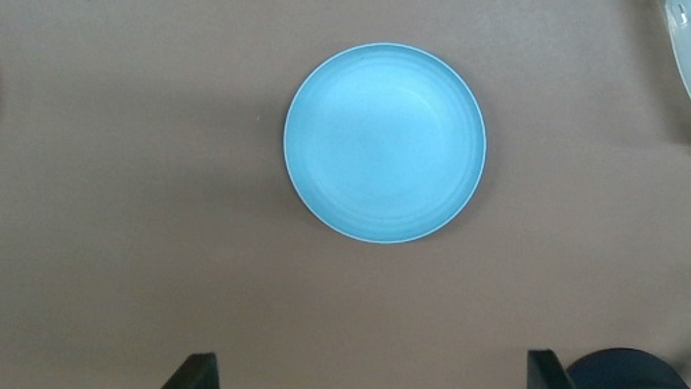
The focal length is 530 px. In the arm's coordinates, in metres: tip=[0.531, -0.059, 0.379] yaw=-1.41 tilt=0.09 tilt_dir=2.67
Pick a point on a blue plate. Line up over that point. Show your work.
Blue plate: pixel (386, 144)
Where the gripper would land: (415, 155)
Gap right in the image ≈ -0.028 m
Gap up in the image ≈ 0.012 m
Image right, in the arm's axes = (cos(yaw), sin(yaw)) = (cos(-1.41), sin(-1.41)) = (0.160, -0.987)
Image up, in the arm's axes = (-sin(yaw), cos(yaw)) = (0.987, 0.160)
Move = gap right × image right + gap up × image up = -0.028 × (0.160, -0.987) + 0.012 × (0.987, 0.160) = (0.007, 0.030) m
Goal = tip + move = (0.531, -0.059) + (0.007, 0.030) = (0.538, -0.029) m
Length of the move = √(0.007² + 0.030²) = 0.031 m
Already lined up (within 0.02 m)? 0.031 ≥ 0.02, so no
